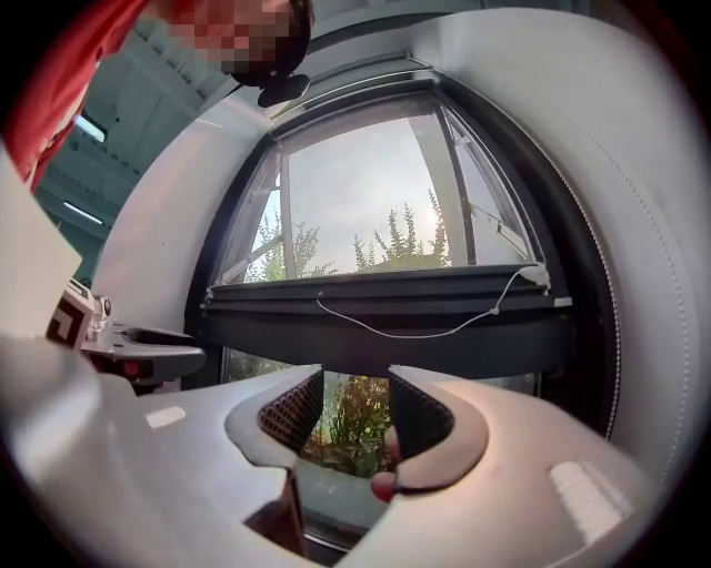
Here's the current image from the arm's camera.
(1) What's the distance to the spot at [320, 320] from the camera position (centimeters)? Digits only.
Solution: 23.0
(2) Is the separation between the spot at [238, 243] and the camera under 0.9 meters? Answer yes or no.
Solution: Yes
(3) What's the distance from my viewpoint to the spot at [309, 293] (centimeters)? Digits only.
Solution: 24.4
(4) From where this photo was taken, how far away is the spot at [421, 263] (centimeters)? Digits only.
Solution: 54.0
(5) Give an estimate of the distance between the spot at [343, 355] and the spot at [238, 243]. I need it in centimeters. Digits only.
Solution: 48.2
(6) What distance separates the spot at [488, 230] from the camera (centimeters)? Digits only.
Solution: 33.6
